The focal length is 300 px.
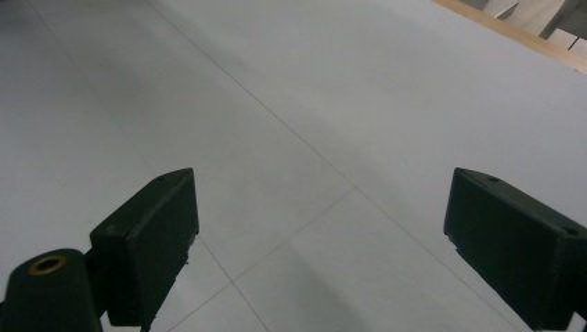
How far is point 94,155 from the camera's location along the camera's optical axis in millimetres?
186

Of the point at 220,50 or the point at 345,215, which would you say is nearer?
the point at 345,215

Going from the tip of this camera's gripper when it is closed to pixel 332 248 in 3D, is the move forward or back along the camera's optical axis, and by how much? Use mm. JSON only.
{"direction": "forward", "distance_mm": 53}

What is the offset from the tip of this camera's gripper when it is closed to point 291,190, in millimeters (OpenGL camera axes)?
(-10, -9, -73)

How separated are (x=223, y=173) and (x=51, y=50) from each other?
19.0 centimetres

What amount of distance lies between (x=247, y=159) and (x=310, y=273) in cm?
8.2

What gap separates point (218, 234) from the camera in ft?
0.54

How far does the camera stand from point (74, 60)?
23.9 cm

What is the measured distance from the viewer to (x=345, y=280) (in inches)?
6.09

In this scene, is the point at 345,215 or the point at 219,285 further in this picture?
the point at 345,215

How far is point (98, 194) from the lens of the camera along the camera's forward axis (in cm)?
17.0

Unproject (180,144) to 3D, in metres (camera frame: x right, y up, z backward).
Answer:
(-0.074, 0.014, -0.199)

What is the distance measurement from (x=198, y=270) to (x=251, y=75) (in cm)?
16.3

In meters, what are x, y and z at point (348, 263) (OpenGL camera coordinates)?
(0.030, -0.052, -0.161)

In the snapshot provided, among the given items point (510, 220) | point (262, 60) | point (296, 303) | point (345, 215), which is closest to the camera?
point (510, 220)

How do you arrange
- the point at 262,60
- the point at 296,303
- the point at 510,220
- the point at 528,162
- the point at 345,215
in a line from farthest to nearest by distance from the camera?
1. the point at 262,60
2. the point at 528,162
3. the point at 345,215
4. the point at 296,303
5. the point at 510,220

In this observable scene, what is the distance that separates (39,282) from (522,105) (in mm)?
332

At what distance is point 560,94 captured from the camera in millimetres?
279

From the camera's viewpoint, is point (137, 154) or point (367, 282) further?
point (137, 154)

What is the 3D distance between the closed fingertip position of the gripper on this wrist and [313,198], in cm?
7.3

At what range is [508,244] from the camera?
71 millimetres

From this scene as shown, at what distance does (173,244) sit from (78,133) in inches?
6.45

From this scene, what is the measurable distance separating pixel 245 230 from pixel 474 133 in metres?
0.19

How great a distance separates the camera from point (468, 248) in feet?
0.27

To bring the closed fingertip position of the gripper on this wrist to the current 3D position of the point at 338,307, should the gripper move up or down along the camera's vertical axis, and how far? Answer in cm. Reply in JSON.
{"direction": "down", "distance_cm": 6.3}

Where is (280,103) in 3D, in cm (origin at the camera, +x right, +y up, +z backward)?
(-1.0, 4.8, -23.4)

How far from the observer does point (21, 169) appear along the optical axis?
0.17 meters
